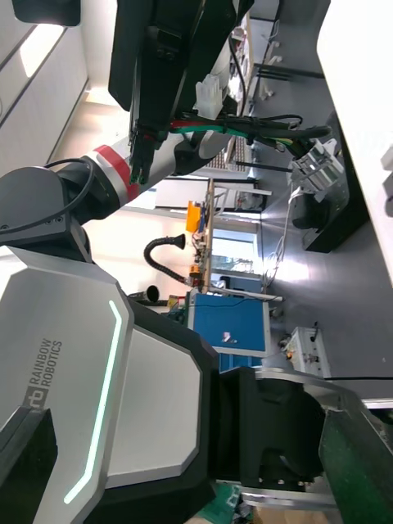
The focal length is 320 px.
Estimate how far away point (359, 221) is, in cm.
182.0
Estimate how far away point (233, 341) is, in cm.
267.7
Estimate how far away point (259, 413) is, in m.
0.394
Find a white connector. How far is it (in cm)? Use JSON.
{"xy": [209, 97], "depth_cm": 19.0}
